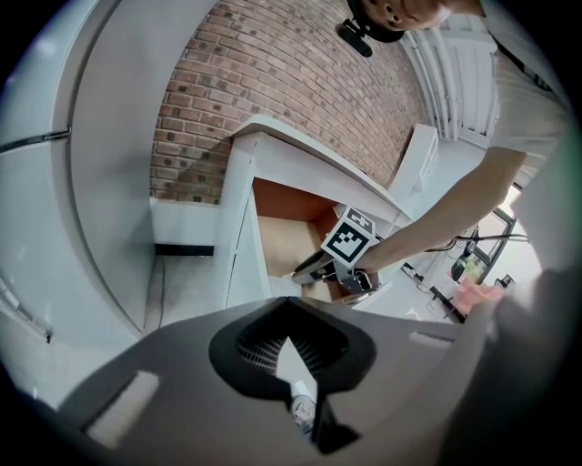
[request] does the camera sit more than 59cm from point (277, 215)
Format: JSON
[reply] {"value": false}
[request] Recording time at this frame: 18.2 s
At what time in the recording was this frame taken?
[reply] This frame was taken at 18.2 s.
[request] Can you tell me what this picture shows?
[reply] A fisheye view from a gripper shows a person reaching an arm toward an open white cabinet or drawer with a wooden interior, near a brick wall, with a black-and-white patterned marker cube by their hand.
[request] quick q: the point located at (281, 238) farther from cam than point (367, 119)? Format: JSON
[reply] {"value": false}
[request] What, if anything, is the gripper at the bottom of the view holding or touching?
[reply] Possibly a whitish object; it's hard to tell
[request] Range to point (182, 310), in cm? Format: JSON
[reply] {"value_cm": 54.9}
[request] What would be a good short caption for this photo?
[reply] Reaching into white furniture by a brick wall
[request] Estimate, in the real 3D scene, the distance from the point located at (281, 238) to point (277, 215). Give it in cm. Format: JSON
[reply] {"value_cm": 7.5}
